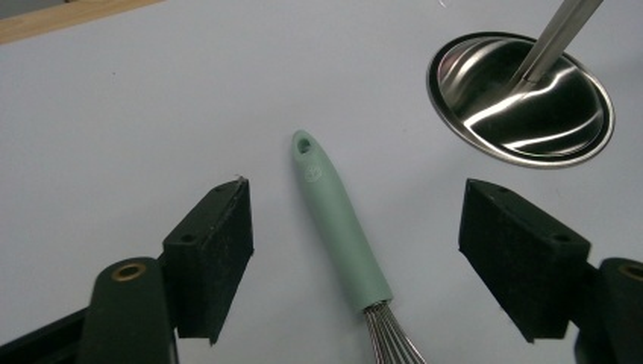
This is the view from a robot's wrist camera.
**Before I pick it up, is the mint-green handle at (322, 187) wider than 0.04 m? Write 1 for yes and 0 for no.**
0

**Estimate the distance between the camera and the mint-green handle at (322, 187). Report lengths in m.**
About 0.196 m

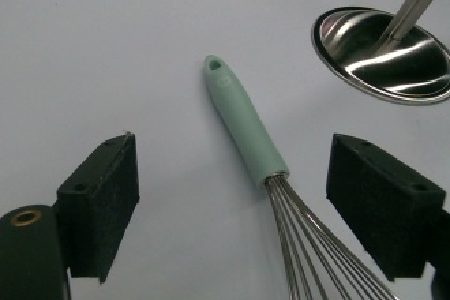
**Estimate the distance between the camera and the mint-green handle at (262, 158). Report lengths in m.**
About 0.181 m

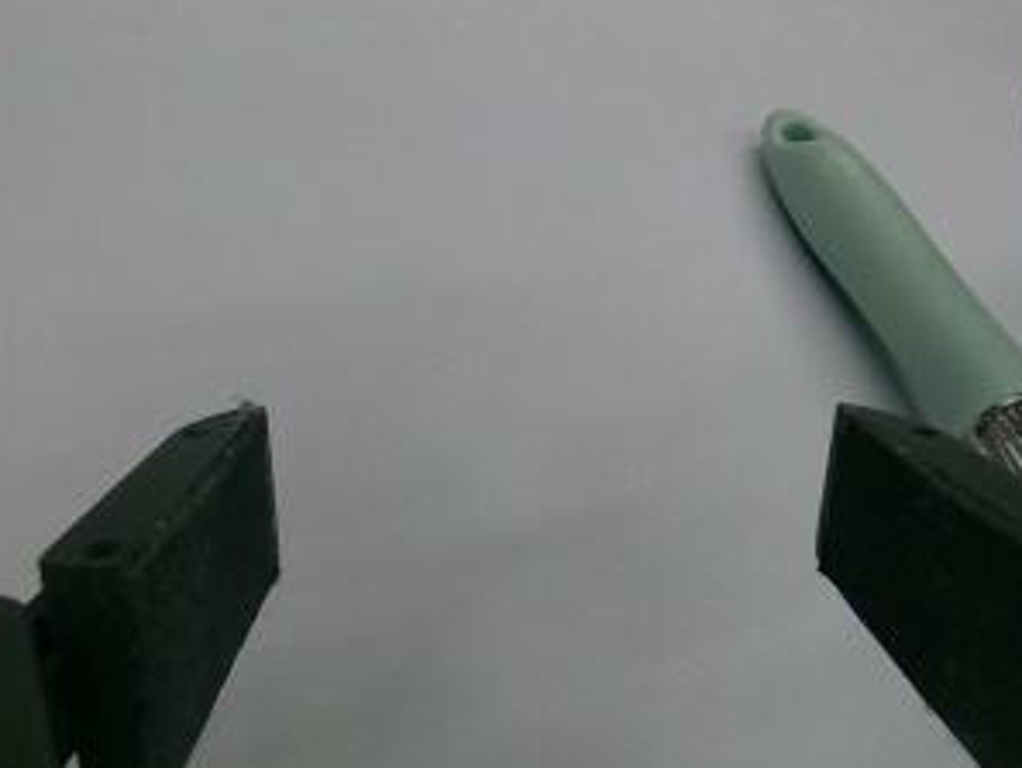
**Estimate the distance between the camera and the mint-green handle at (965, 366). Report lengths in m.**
About 0.164 m

